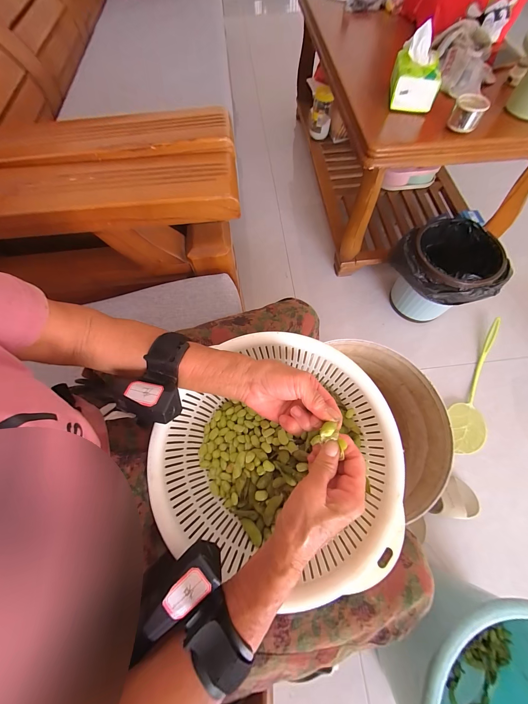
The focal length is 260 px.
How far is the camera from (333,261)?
99.8 centimetres

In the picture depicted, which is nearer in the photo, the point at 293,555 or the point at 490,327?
the point at 293,555

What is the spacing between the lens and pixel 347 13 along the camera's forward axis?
0.889 metres

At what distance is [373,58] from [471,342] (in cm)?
122.0

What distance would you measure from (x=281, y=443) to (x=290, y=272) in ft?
2.544

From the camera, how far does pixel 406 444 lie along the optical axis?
53.9 cm

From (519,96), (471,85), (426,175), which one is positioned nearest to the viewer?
(519,96)

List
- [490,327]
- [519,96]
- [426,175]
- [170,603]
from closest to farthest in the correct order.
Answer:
[170,603] < [519,96] < [490,327] < [426,175]

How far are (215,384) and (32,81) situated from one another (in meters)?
1.082

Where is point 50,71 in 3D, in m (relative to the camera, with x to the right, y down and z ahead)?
(-0.642, -0.847, 0.768)

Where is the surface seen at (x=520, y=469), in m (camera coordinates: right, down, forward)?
(0.707, 0.321, 0.718)

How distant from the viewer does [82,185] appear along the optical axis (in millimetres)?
382

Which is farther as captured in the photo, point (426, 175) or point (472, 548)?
point (426, 175)

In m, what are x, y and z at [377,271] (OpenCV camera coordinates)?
(0.418, -0.298, 0.939)

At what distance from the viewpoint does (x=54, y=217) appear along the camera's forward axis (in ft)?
1.203

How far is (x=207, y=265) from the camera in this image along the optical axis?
492 millimetres

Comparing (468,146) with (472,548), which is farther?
(472,548)

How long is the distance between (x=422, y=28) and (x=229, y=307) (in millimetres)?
750

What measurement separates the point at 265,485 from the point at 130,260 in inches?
17.38

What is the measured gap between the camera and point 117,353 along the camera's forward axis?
28.6 cm

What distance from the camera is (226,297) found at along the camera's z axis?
47.2 centimetres

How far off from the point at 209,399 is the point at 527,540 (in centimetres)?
87.6

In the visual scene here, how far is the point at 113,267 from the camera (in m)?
0.487
